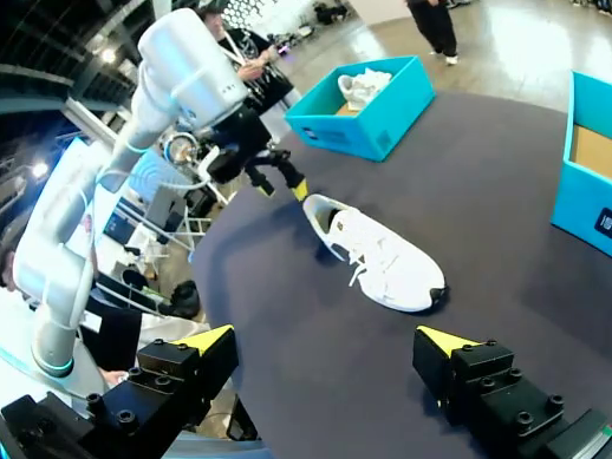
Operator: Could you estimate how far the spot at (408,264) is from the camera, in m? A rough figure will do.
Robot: 0.33 m.
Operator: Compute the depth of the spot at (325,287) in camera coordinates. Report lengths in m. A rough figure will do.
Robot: 0.49 m.
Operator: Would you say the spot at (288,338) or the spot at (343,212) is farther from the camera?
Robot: The spot at (288,338).
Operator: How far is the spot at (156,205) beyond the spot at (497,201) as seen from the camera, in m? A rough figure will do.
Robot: 2.17 m.
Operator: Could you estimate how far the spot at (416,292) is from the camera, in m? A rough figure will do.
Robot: 0.31 m.
